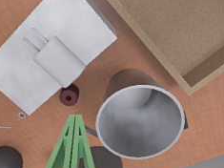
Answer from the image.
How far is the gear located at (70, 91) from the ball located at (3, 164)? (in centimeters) About 14.4 centimeters.
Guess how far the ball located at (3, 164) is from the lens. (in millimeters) About 297 millimeters.
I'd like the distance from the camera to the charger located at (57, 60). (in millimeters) About 207 millimeters.
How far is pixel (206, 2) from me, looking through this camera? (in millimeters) About 276 millimeters.
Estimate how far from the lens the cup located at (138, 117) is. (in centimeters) About 30.4 centimeters.
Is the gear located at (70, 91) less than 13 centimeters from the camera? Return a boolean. False
